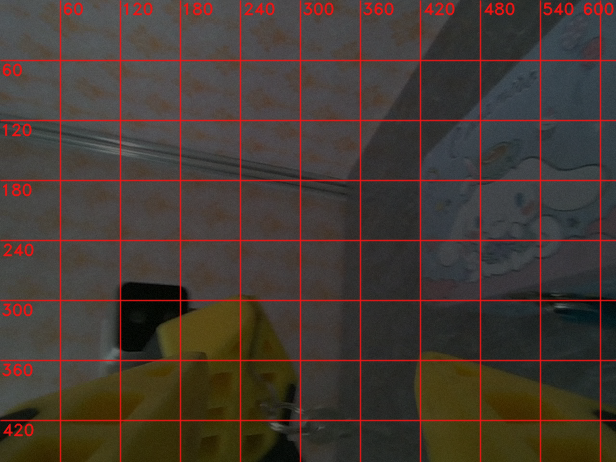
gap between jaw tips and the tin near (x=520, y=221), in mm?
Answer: I estimate 154 millimetres.
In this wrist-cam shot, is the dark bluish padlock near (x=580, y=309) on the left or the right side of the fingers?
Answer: Confirmed: right.
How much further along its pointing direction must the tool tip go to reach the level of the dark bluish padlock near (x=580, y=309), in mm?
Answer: Something like 92 millimetres.
